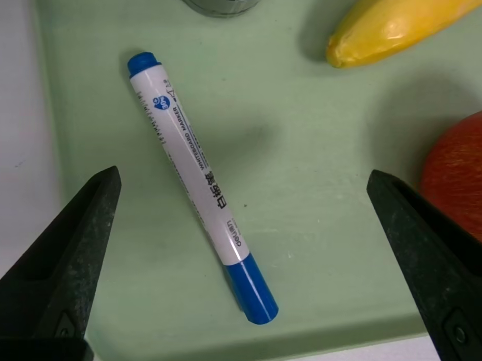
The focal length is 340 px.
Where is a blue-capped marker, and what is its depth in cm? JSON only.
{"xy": [158, 99], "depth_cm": 14.8}
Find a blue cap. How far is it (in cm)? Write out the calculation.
Position in the image: (257, 304)
Endpoints: (237, 298), (266, 284)
Apparent size = sqrt((266 - 237)^2 + (298 - 284)^2) = 32 px
Real size ≈ 1.7 cm
Distance = focal length * real size / apparent size = 340 * 1.7 / 32 = 18.1 cm
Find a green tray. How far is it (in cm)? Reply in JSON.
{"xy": [303, 123], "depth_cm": 17.6}
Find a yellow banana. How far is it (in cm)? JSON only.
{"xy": [386, 25], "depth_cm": 14.1}
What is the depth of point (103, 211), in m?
0.104
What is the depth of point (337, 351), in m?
0.195
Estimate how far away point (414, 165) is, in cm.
18.9
